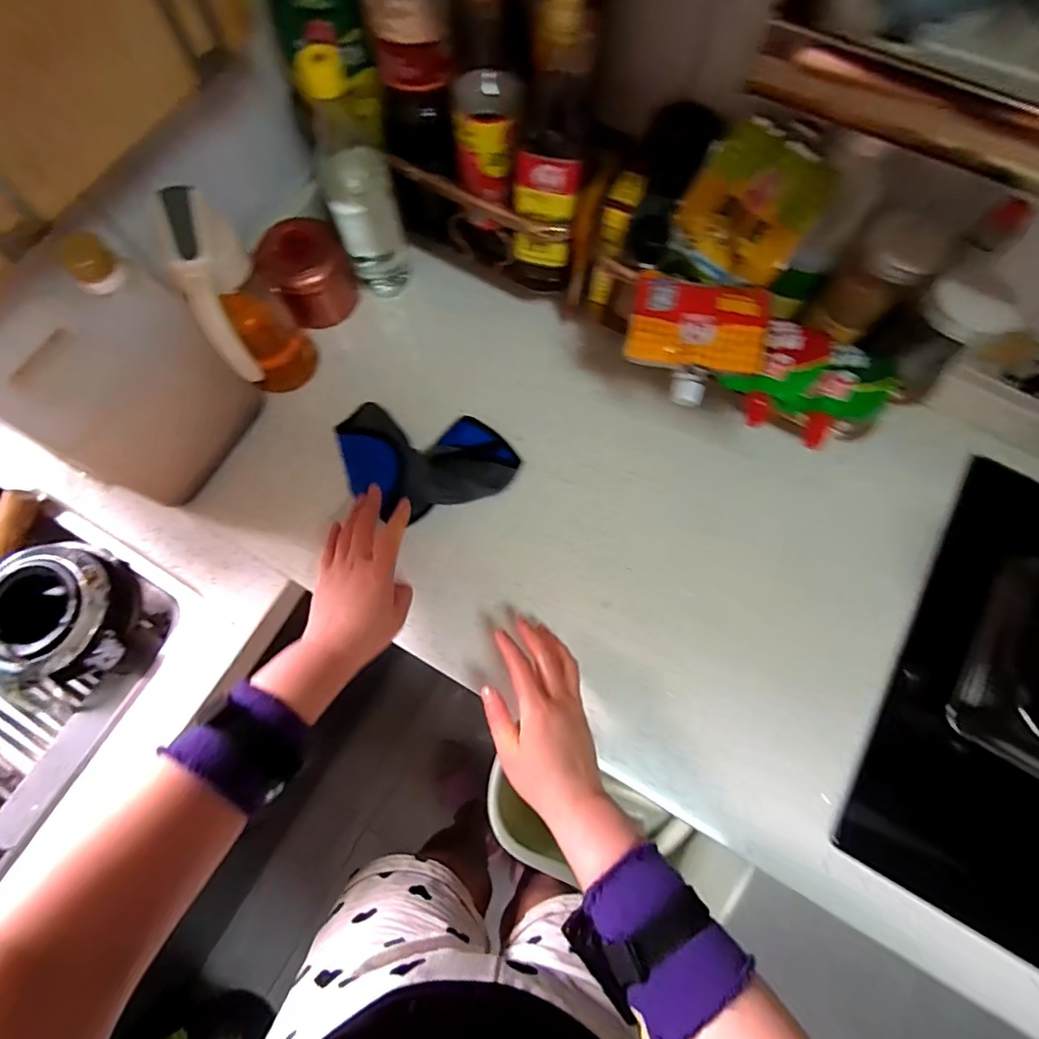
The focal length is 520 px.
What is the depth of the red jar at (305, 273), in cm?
60.4
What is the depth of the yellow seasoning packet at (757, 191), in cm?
46.8
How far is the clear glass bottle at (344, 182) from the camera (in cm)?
54.2
